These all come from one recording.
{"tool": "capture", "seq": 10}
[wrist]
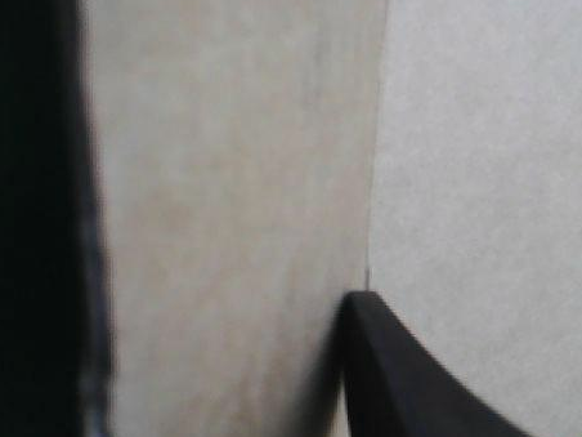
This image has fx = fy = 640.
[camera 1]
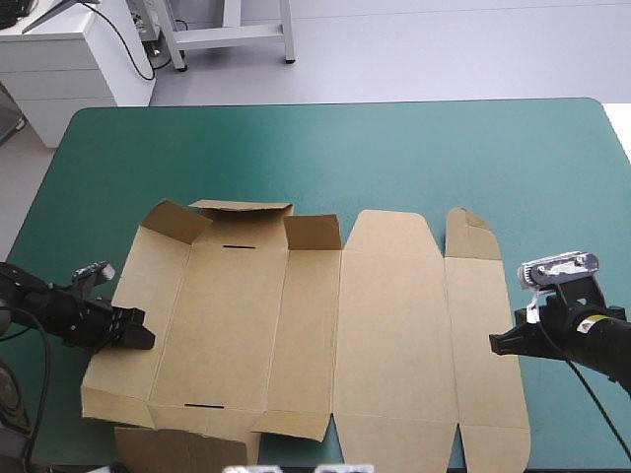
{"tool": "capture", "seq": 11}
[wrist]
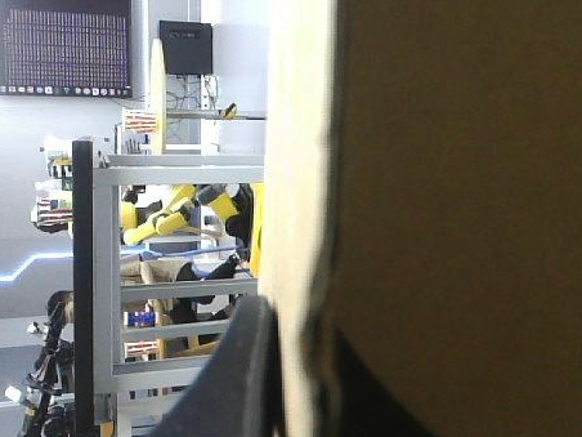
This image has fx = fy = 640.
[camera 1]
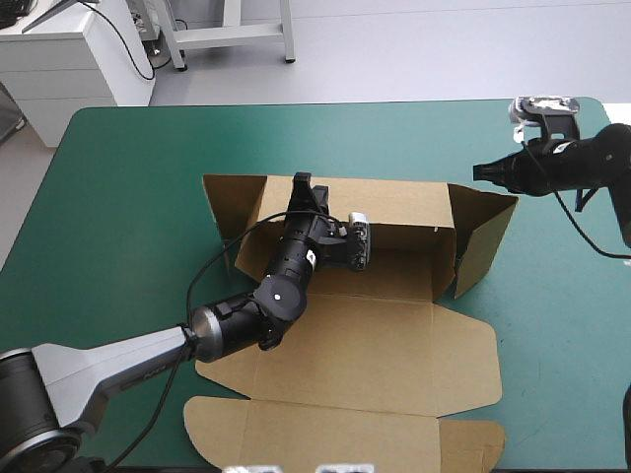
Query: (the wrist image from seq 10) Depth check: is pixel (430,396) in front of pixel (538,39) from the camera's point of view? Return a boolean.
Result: true
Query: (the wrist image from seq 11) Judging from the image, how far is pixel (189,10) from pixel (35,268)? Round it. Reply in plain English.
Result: 246 cm
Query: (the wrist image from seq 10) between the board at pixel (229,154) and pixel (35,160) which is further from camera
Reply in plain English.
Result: Pixel (35,160) is deeper.
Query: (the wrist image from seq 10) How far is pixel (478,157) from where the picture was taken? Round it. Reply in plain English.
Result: 15 cm, roughly.
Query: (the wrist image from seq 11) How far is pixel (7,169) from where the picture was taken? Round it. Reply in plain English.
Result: 498 cm, roughly.
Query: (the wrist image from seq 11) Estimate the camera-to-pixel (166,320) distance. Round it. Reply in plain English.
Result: I'd say 357 cm.
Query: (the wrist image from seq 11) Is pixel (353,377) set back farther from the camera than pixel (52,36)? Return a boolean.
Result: false
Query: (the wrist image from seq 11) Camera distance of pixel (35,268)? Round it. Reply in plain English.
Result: Around 528 cm.
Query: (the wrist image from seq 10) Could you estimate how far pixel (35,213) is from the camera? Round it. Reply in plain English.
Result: 10 cm or so.
